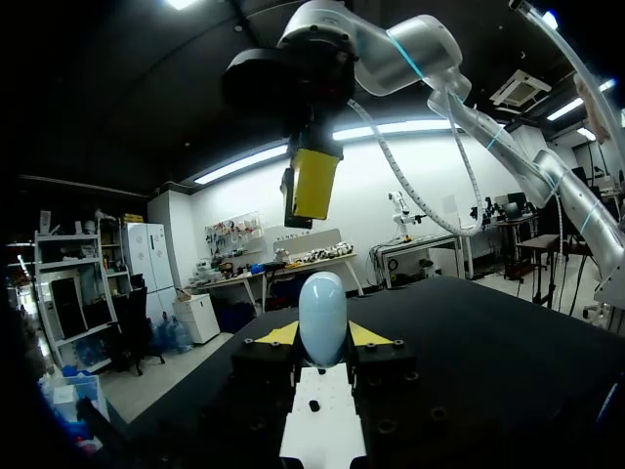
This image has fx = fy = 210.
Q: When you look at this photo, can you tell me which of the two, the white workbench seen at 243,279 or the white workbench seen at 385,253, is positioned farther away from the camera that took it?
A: The white workbench seen at 243,279.
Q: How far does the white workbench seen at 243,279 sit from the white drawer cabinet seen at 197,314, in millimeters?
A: ~808 mm.
